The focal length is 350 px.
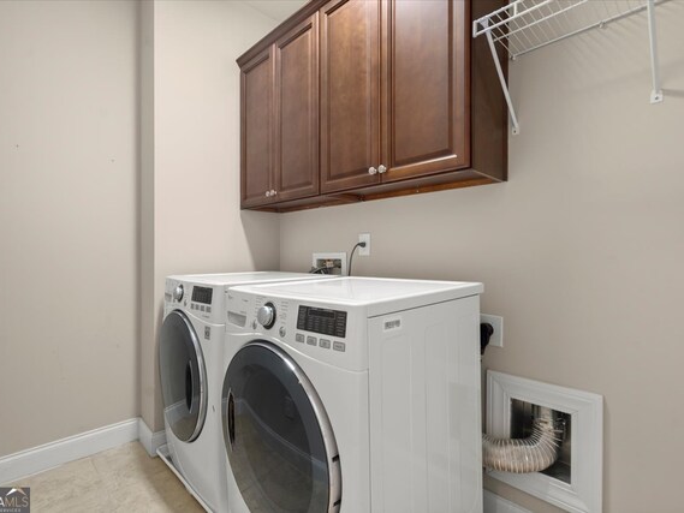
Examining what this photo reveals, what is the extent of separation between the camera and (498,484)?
4.75ft

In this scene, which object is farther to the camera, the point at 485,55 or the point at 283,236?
the point at 283,236

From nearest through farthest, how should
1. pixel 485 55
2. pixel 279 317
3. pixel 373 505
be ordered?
pixel 373 505
pixel 279 317
pixel 485 55

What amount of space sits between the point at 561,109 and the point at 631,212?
0.44m

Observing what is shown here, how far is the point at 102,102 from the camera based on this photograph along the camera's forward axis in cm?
207

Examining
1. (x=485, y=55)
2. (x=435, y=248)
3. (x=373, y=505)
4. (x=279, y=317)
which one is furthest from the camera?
(x=435, y=248)

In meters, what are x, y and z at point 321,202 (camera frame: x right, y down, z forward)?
(-0.13, -0.34, 2.15)

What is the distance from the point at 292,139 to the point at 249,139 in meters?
0.52

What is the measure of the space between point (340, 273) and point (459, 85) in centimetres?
120

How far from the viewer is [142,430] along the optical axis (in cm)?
213

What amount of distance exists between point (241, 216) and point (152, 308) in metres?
0.80

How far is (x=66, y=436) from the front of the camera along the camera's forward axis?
76.7 inches

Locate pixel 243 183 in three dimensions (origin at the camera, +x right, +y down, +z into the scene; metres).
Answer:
(-0.67, -0.50, 2.35)

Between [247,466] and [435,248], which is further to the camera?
[435,248]

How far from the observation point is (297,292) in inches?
45.7

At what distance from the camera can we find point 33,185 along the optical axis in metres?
1.85

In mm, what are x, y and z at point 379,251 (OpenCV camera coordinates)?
(202, -27, 1890)

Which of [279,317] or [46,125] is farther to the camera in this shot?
[46,125]

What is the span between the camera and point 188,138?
7.01 feet

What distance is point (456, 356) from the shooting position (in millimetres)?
1180

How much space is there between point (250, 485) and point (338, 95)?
5.37 ft

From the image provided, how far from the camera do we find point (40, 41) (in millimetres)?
1872

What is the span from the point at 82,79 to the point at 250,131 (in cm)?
97
